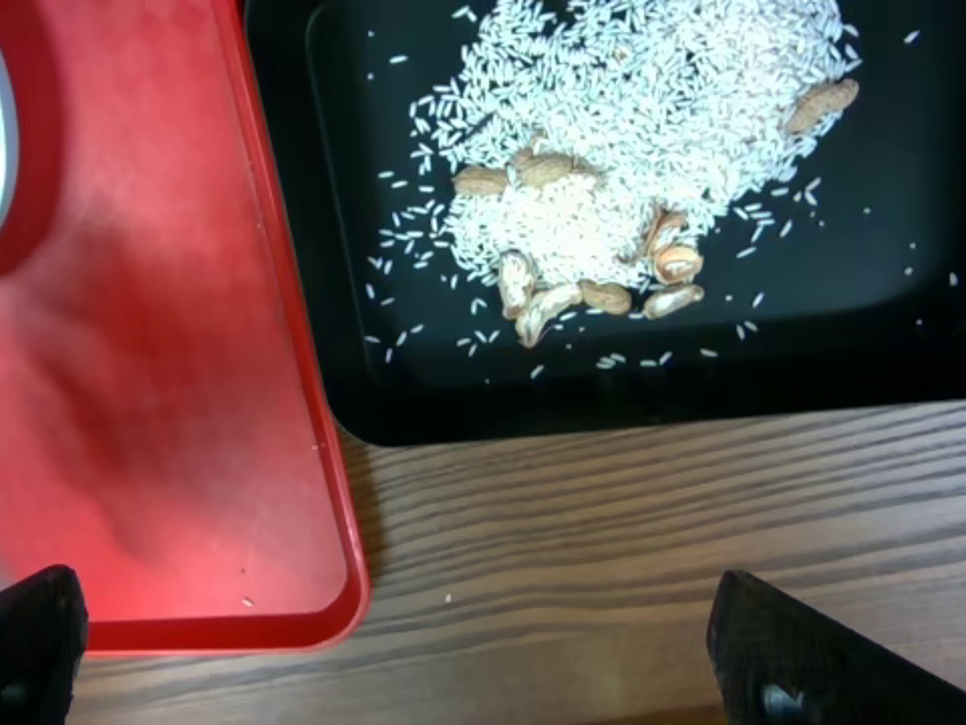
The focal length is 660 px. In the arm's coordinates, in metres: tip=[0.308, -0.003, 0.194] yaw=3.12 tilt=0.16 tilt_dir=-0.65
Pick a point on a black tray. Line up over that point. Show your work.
Black tray: pixel (878, 335)
Spot straight below the gripper: (461, 292)
Offset right in the picture ≈ 0.168 m
Offset up in the picture ≈ -0.011 m
Picture right, in the arm's axes = (cos(yaw), sin(yaw)) = (cos(3.12), sin(3.12)) = (-1.000, 0.022)
Picture up, in the arm's axes = (-sin(yaw), cos(yaw)) = (-0.022, -1.000)
Move = offset right × picture right + offset up × picture up = 0.168 × (-1.000, 0.022) + (-0.011) × (-0.022, -1.000) = (-0.168, 0.015) m
Target = tip + move = (0.308, -0.003) + (-0.168, 0.015) = (0.140, 0.012) m
Distance to move = √((-0.168)² + 0.015²) = 0.169 m
Lined up already (within 0.02 m)? 0.169 ≥ 0.02, so no
